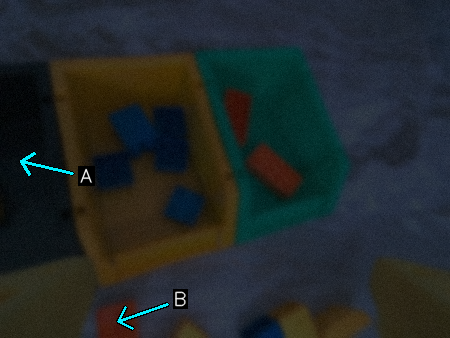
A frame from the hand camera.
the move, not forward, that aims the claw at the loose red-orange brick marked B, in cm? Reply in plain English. I'd say 9.7 cm to the left and 14.7 cm down.
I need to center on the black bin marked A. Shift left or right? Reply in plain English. Left, as far as I can tell.
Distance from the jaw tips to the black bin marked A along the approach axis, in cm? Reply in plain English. 16.4 cm along the approach axis.
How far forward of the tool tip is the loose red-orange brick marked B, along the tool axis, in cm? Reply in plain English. 8.5 cm.
